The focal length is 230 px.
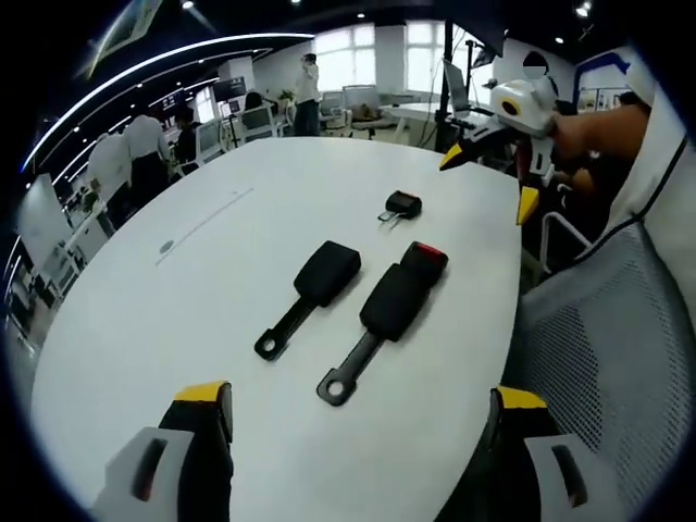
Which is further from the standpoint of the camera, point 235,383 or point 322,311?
point 322,311

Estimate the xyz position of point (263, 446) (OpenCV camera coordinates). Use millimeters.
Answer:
(-77, 142, 141)

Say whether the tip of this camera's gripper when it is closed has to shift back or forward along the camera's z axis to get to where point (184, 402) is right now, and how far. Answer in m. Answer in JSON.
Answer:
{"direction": "back", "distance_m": 0.049}

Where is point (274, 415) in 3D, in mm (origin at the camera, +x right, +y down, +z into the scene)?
(-70, 120, 162)

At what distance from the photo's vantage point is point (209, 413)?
6.5 cm

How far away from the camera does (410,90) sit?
3030mm

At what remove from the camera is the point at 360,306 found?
0.243m

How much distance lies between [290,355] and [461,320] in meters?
0.179

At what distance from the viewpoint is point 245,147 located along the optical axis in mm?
767

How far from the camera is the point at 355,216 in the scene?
354mm

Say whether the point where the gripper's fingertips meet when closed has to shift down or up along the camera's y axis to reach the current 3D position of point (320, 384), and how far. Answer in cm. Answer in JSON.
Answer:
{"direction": "down", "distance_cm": 3.6}

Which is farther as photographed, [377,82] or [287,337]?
[377,82]

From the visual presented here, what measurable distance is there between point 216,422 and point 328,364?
0.141 m

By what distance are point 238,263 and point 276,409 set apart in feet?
0.686

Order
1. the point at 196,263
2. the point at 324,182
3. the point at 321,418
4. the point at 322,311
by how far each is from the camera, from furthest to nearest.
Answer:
the point at 324,182 > the point at 196,263 > the point at 322,311 > the point at 321,418

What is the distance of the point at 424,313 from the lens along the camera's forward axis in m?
0.233

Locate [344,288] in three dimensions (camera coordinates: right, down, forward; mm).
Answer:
(-14, 14, 260)

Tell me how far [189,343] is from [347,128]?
3441mm

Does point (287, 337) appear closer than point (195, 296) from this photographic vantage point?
Yes

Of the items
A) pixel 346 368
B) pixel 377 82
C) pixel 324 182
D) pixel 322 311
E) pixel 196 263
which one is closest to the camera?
pixel 346 368

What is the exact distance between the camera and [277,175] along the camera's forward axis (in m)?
0.492

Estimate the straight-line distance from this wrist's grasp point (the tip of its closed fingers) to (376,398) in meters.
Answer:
0.075

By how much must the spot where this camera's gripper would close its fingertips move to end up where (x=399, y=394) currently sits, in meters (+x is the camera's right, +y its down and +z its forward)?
(0.034, 0.043, 0.061)

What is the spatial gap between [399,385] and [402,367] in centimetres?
1.8

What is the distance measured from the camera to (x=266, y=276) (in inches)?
10.87

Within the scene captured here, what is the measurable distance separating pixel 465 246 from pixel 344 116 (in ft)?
11.217

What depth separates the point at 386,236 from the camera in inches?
12.54
